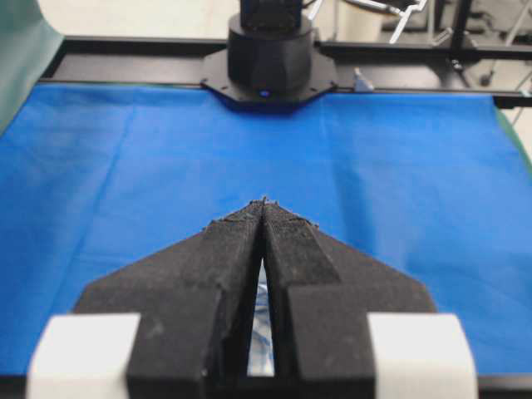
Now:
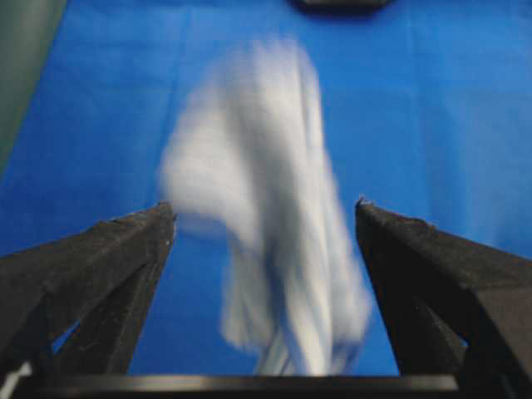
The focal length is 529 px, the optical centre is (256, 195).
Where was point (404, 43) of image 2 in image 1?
[319, 131]
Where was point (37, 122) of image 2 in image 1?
out of view
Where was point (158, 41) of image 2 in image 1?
[105, 129]
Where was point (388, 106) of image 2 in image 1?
[307, 170]
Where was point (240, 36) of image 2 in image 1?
[179, 126]
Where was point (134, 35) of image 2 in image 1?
[83, 125]
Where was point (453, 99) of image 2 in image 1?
[362, 165]
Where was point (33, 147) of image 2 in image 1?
out of view
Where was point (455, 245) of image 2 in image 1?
on the gripper
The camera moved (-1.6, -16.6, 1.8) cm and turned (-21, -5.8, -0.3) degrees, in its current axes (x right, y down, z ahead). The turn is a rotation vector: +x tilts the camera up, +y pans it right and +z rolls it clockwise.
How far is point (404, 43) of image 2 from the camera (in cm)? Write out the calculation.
In image 1: (319, 131)
Lens distortion: small
Corrected for the turn = (319, 131) rotated by (21, 5.8, 0.3) degrees = (387, -88)
Parallax in y = -88 - 43 = -131 px
Pixels from centre = -88 - 195 = -283 px
Depth = (focal length * move down - pixels from centre * move ahead) / parallax = (529 * (-16.6) - (-283) * 1.8) / (-131) = (-8781.4 - (-509.4)) / (-131) = -8272 / (-131) = 63.1 cm
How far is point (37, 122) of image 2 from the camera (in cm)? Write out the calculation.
In image 1: out of view, so can't triangulate
Depth by eye ≈ 59.7 cm
